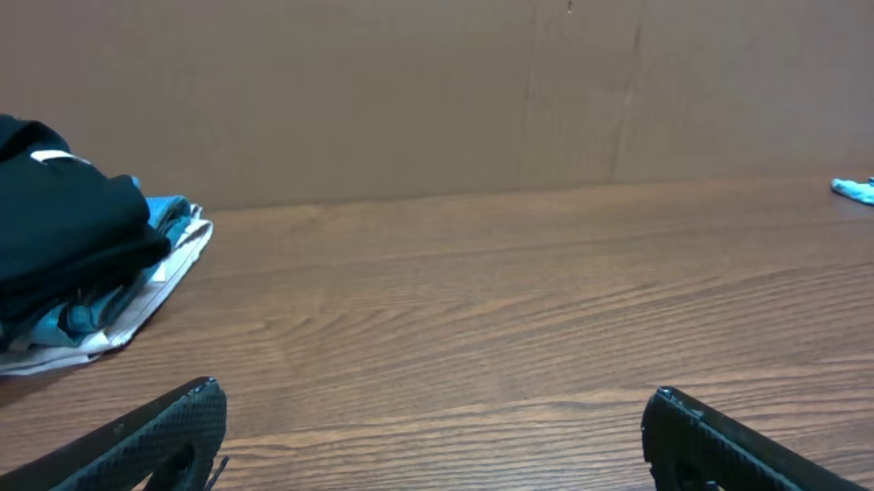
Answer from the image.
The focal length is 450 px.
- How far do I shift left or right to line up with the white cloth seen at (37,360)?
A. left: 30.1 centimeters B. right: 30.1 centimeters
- A. left: 30.1 centimeters
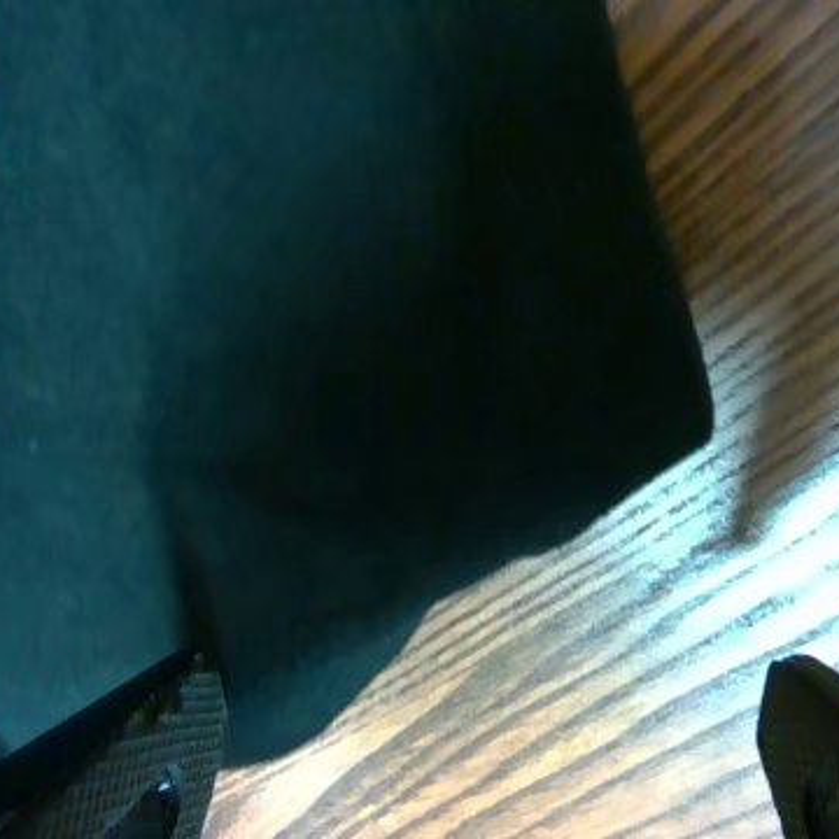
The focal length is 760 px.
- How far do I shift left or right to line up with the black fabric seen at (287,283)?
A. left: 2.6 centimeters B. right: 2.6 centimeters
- A. left: 2.6 centimeters
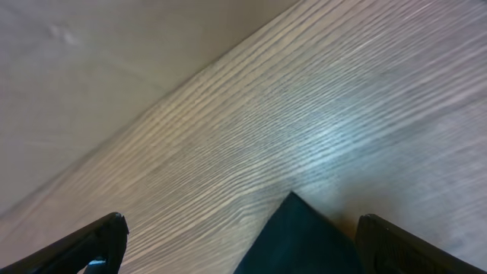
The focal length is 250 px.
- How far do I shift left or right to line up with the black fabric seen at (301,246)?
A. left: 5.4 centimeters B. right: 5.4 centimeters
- B. right: 5.4 centimeters
